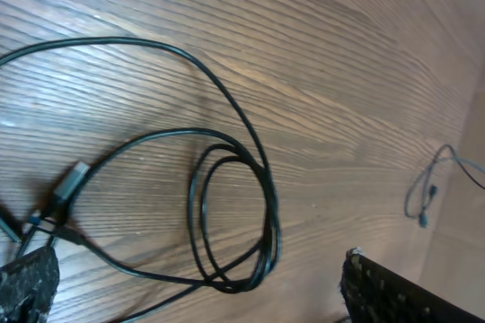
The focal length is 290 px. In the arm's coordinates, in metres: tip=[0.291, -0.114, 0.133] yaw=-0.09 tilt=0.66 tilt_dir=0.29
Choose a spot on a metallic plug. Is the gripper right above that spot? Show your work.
Metallic plug: pixel (70, 183)
Where the gripper would land: (85, 171)
Gap right in the image ≈ -0.011 m
Gap up in the image ≈ -0.006 m
Image right, in the arm's axes = (cos(yaw), sin(yaw)) = (cos(-0.09), sin(-0.09)) = (0.996, -0.090)
Image up, in the arm's axes = (-sin(yaw), cos(yaw)) = (0.090, 0.996)
Move = gap right * image right + gap up * image up = -0.011 * (0.996, -0.090) + (-0.006) * (0.090, 0.996) = (-0.011, -0.005) m
New position = tip + move = (0.291, -0.114) + (-0.011, -0.005) = (0.280, -0.119) m
Distance to move = sqrt((-0.011)^2 + (-0.005)^2) = 0.012 m
Lined up (within 0.02 m)? 0.012 < 0.02, so yes
